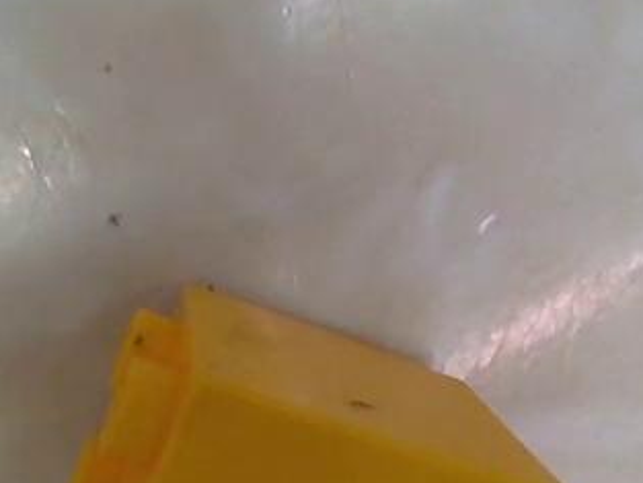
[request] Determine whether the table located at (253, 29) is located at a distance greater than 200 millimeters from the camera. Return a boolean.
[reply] False
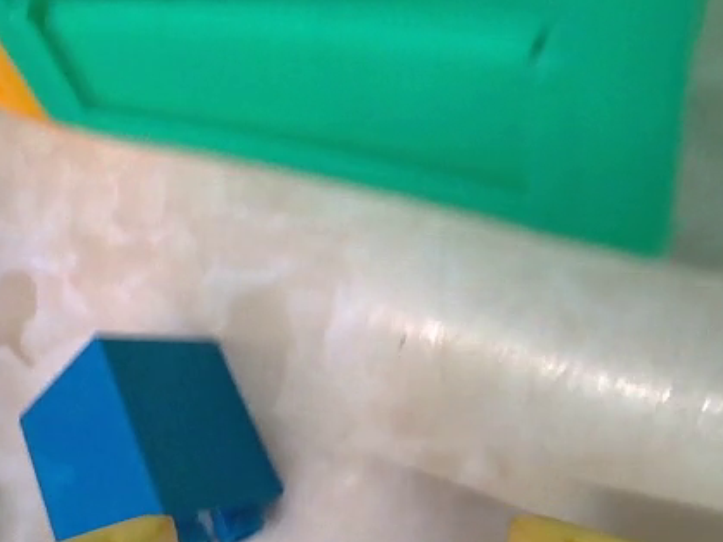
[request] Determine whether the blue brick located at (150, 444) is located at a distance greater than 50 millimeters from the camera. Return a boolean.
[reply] True
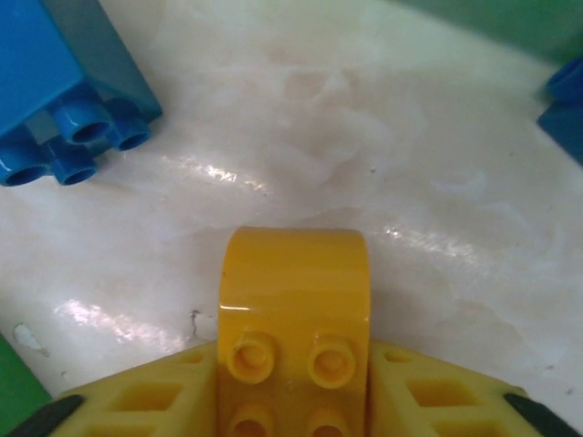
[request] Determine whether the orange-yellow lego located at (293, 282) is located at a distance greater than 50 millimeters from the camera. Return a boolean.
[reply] True
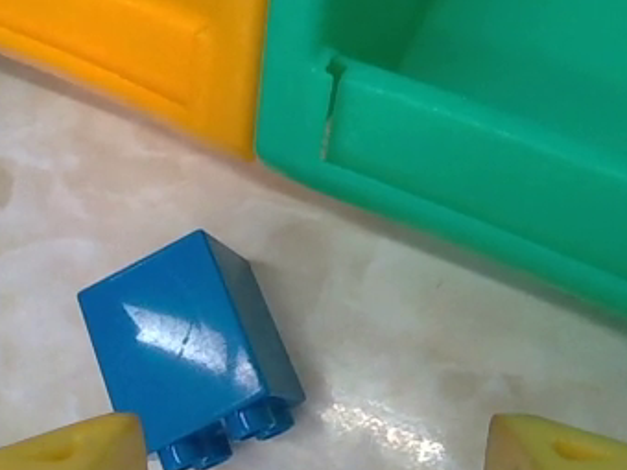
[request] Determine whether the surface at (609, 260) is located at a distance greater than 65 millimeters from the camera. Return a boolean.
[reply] True
